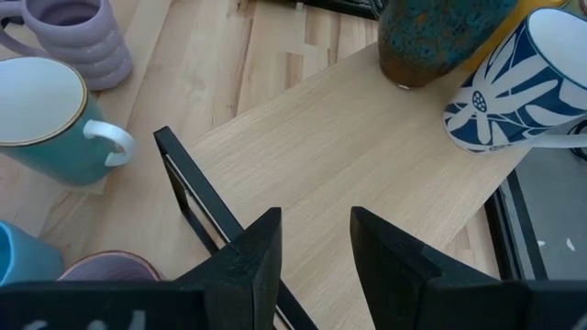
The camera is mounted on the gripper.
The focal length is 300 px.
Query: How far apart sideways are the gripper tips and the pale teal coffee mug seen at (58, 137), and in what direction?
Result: Left: 21.2 centimeters.
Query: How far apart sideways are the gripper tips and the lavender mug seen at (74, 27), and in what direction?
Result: Left: 24.2 centimeters.
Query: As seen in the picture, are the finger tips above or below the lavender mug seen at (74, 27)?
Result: Below.
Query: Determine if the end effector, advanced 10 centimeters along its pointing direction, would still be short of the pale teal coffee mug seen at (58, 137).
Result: Yep.
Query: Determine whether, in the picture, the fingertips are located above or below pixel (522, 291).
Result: Above.
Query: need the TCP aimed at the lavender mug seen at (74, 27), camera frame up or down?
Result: Up.
